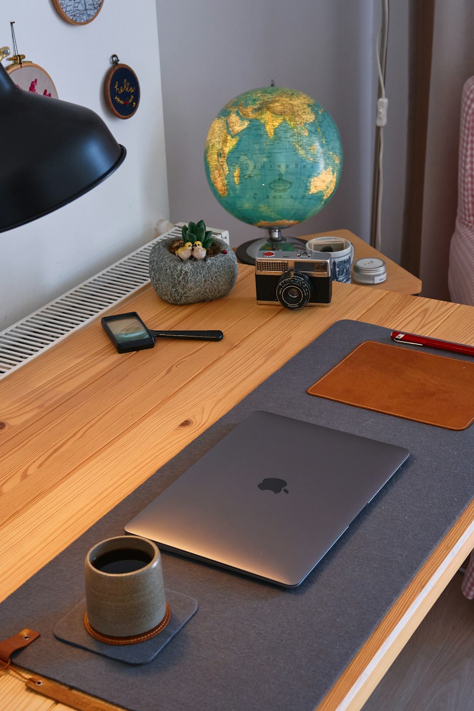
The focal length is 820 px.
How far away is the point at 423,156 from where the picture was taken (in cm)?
219

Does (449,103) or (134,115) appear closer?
(134,115)

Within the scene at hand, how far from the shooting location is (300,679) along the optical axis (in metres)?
0.67

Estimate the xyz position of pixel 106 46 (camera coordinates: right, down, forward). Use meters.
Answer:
(-0.22, -0.53, 1.42)

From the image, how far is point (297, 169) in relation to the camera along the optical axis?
147 centimetres

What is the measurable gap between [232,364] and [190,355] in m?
0.07

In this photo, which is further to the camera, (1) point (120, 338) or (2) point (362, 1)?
(2) point (362, 1)

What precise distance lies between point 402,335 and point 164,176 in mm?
684

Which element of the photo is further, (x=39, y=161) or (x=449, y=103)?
(x=449, y=103)

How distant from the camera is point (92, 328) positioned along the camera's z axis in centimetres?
130

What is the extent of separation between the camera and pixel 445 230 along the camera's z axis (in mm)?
2188

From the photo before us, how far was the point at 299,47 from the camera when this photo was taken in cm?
207

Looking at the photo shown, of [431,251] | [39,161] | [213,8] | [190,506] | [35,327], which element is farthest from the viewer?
[431,251]

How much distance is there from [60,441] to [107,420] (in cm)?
7

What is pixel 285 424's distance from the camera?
39.3 inches

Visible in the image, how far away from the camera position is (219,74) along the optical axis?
190cm

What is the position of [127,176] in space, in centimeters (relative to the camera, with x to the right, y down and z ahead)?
(-20, -33, 154)

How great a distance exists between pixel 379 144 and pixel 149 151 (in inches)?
28.0

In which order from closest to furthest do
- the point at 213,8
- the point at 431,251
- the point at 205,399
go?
the point at 205,399 < the point at 213,8 < the point at 431,251

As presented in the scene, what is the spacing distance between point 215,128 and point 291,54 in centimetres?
67

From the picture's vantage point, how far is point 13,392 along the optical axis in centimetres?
113

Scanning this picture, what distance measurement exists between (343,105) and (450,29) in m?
0.35

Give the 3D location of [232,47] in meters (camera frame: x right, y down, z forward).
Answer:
(-0.01, -0.71, 1.91)
